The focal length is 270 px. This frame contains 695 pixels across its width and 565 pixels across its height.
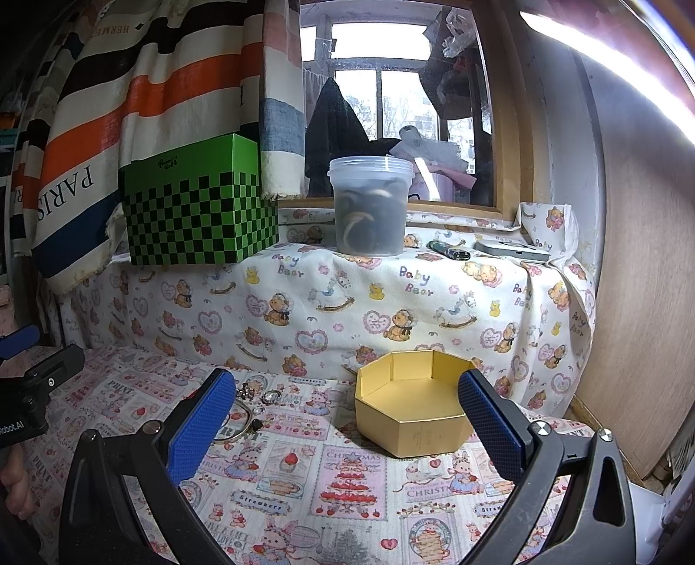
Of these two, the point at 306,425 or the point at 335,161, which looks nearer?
the point at 306,425

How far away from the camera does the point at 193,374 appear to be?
286 millimetres

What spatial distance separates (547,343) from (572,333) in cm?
4.7

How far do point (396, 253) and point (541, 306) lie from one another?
0.588ft

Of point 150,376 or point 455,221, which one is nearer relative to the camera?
point 150,376

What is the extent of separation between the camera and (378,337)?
0.285m

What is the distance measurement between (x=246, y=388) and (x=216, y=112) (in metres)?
0.387

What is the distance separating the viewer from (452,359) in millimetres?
267

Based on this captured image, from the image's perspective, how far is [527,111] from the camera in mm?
285

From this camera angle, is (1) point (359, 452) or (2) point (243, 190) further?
(2) point (243, 190)

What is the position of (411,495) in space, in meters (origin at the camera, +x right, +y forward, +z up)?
(0.046, 0.150, -0.148)

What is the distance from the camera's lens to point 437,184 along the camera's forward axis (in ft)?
1.372

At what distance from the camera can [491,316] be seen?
25.8 centimetres

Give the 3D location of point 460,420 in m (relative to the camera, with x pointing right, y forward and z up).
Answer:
(0.085, 0.172, -0.096)

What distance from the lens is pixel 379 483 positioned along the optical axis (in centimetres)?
16.3

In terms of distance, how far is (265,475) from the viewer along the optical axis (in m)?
0.166

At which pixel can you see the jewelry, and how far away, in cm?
(258, 409), 24.5 cm

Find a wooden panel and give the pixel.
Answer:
(642, 304)

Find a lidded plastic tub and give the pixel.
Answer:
(369, 204)

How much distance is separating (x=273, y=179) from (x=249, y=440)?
0.272m
